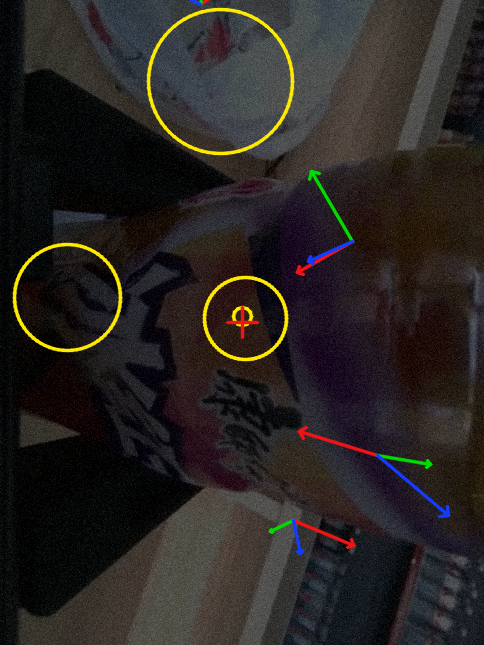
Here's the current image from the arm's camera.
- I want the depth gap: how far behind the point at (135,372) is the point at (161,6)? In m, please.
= 0.194
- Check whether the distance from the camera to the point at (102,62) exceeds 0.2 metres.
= Yep
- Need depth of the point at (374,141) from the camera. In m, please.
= 0.561
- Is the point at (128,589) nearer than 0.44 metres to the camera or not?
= Nope
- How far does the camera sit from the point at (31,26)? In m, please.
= 0.245
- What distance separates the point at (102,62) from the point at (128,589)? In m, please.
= 0.573
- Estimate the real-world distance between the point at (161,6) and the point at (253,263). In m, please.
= 0.289
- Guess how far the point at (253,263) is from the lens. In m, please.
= 0.064
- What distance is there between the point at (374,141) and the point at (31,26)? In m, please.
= 0.439
